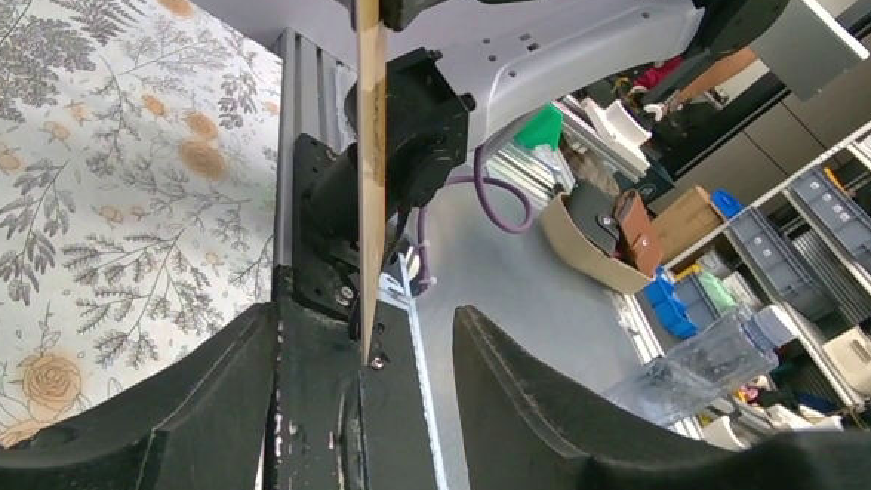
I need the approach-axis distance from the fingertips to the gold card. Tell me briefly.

Roughly 1.5 inches ahead of the tips.

